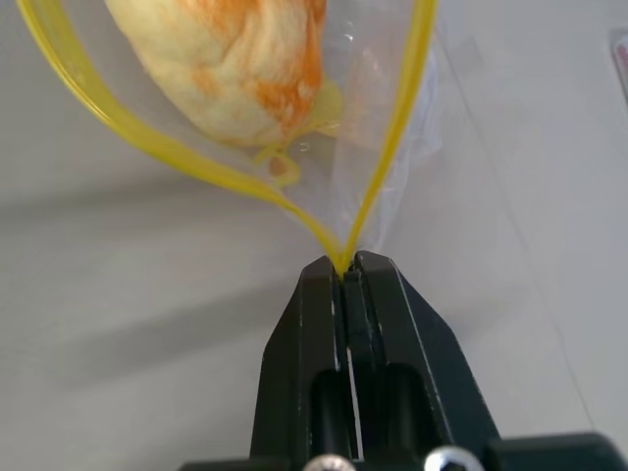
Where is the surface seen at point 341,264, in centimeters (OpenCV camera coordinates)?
(0.8, 0.8, 9.4)

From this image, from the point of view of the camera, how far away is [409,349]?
0.063 m

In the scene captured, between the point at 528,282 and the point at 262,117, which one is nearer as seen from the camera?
the point at 262,117

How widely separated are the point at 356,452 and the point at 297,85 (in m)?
0.102

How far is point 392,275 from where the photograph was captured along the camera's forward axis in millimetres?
77

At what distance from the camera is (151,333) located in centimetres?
13.9

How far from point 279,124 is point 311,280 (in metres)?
0.068

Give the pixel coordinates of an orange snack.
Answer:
(236, 59)

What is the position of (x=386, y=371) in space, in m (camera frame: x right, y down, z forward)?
(0.012, 0.022, 0.062)

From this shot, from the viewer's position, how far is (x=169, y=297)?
0.141 metres

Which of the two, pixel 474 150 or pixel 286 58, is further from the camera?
pixel 474 150

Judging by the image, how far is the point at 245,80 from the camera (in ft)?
0.367

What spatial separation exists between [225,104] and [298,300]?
70mm

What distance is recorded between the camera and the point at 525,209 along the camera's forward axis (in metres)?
0.230

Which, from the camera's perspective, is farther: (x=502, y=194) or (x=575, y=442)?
(x=502, y=194)

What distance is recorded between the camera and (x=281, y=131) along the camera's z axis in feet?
0.431

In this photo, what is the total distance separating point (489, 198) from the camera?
22.2cm

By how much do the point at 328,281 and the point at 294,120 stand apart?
71 millimetres
